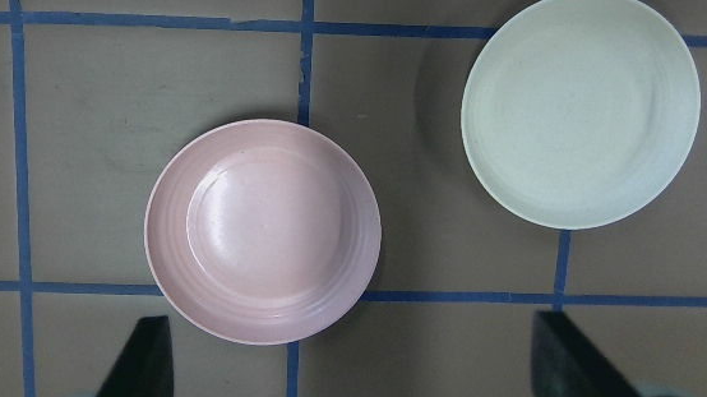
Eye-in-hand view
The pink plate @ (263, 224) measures 7.9 in across.
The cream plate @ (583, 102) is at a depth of 20.2 in.
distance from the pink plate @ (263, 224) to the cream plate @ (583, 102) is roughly 11.7 in
